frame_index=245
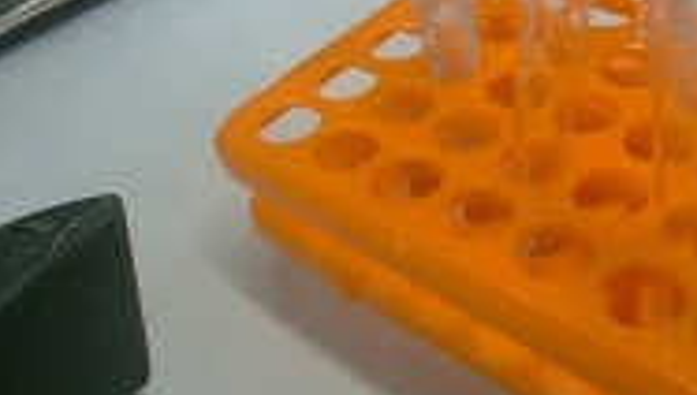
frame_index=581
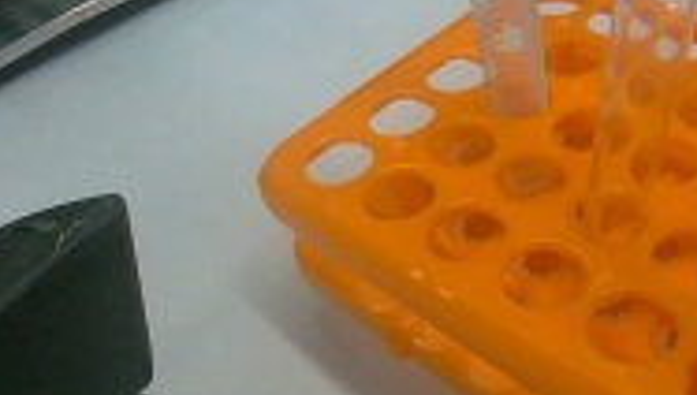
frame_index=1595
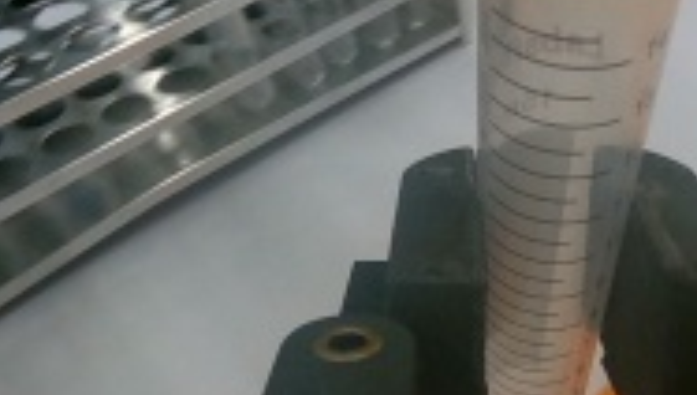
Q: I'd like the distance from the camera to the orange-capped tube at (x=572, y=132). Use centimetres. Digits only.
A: 6.2
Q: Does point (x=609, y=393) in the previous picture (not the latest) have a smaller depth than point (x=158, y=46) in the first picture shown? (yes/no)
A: Yes.
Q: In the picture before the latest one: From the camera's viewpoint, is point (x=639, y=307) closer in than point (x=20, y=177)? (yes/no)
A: Yes.
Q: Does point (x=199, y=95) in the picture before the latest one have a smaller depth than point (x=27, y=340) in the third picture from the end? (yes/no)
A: No.
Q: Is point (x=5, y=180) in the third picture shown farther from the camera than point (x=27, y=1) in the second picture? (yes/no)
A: No.
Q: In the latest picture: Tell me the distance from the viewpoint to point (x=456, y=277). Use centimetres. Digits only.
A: 6.4
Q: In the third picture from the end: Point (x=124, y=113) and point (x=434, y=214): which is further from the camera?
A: point (x=124, y=113)
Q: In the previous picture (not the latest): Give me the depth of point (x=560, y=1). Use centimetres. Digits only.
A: 25.6
